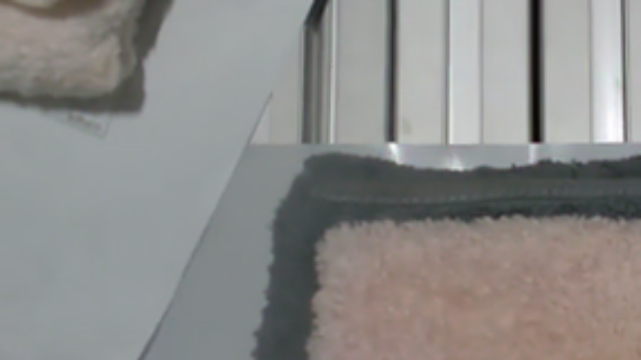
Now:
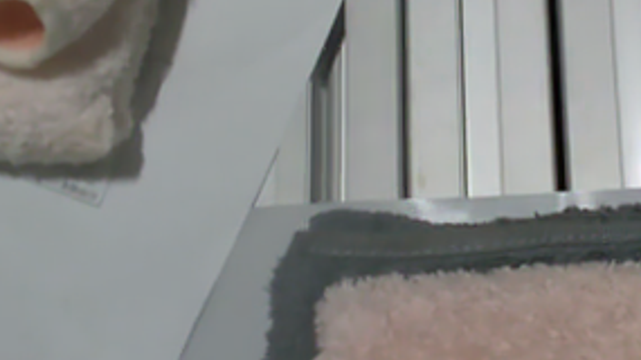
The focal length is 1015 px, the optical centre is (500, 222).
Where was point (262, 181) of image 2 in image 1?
[256, 120]
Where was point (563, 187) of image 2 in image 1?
[537, 138]
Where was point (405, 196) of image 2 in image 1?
[391, 140]
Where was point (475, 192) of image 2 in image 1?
[456, 139]
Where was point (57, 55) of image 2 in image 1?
out of view
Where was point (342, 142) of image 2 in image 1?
[333, 86]
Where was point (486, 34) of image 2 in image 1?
out of view
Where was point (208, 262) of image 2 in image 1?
[205, 193]
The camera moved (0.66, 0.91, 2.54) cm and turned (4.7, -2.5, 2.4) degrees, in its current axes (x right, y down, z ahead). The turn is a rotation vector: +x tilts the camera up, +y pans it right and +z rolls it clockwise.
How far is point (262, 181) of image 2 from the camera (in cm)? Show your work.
Same point in image 1: (256, 120)
Lens distortion: small
Corrected for the turn = (256, 120) rotated by (-4.7, 2.5, -2.4) degrees = (301, 213)
Parallax in x = 301 - 262 = 39 px
Pixels from centre = 301 - 500 = -199 px
Depth = (focal length * move right - pixels from centre * move ahead) / parallax = (1015 * 0.66 - (-199) * 2.54) / 39 = (669.9 - (-505.46)) / 39 = 1175.36 / 39 = 30.1 cm
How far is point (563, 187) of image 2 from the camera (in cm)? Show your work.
Same point in image 1: (537, 138)
Lens distortion: small
Corrected for the turn = (537, 138) rotated by (-4.7, 2.5, -2.4) degrees = (579, 219)
Parallax in y = 219 - 187 = 32 px
Pixels from centre = 219 - 222 = -3 px
Depth = (focal length * move down - pixels from centre * move ahead) / parallax = (1015 * 0.91 - (-3) * 2.54) / 32 = (923.65 - (-7.62)) / 32 = 931.27 / 32 = 29.1 cm
